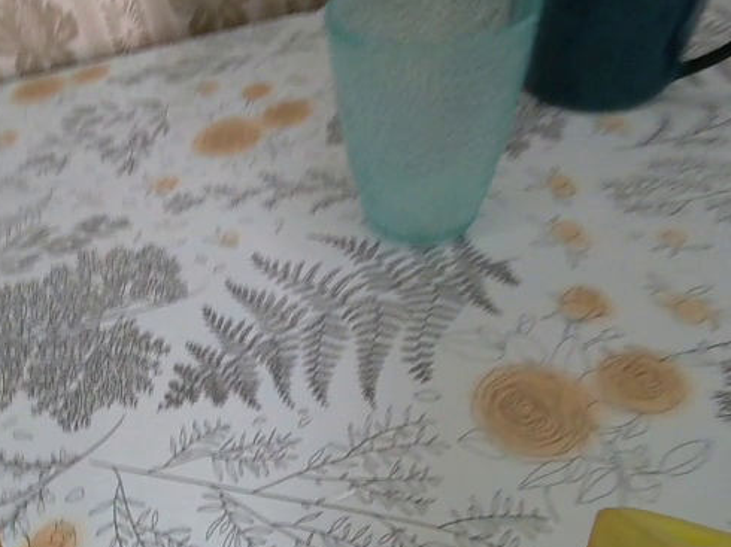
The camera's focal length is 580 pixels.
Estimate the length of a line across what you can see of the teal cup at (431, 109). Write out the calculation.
Real size ≈ 6.6 cm
Opposite edges: (339, 109), (515, 109)
Size in the image = 515 − 339 = 176 px
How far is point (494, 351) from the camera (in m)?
0.225
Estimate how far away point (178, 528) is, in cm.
19.7
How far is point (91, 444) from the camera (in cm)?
22.3
